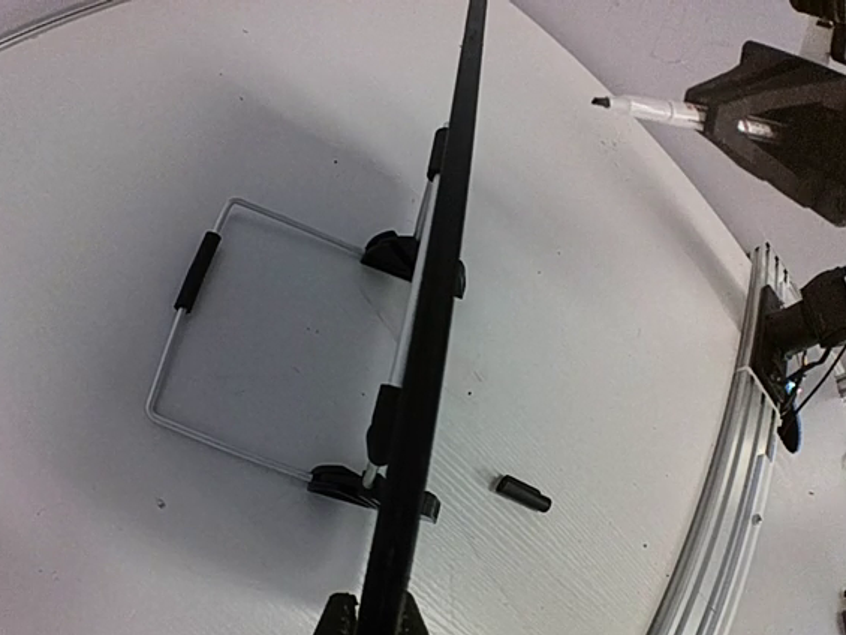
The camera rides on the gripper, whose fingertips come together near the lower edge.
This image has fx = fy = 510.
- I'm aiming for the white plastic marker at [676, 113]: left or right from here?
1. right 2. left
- 1
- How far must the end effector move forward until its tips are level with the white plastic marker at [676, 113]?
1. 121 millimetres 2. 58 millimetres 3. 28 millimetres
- 1
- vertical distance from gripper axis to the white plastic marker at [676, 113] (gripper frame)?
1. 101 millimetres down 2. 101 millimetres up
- 2
